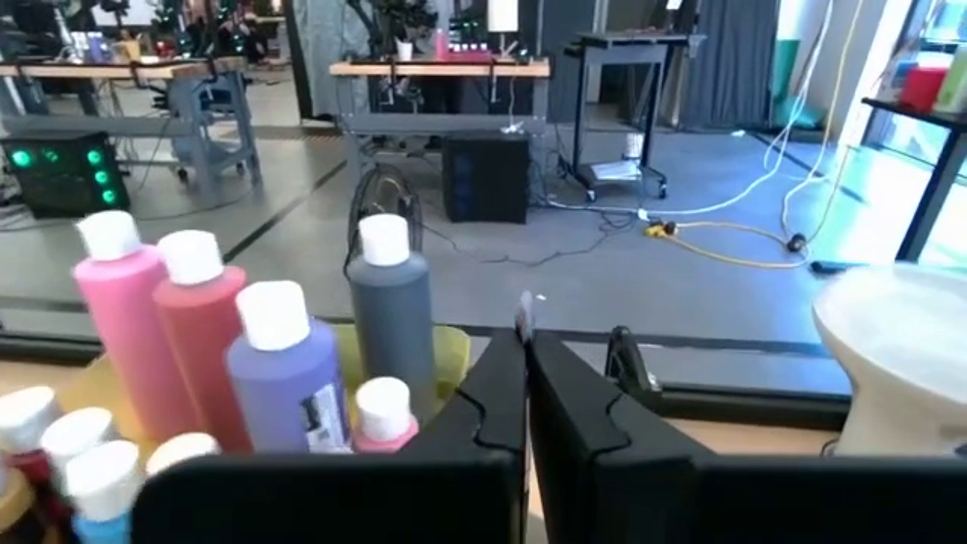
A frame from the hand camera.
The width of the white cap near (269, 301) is 2.7 centimeters.
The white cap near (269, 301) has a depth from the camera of 21.7 centimeters.
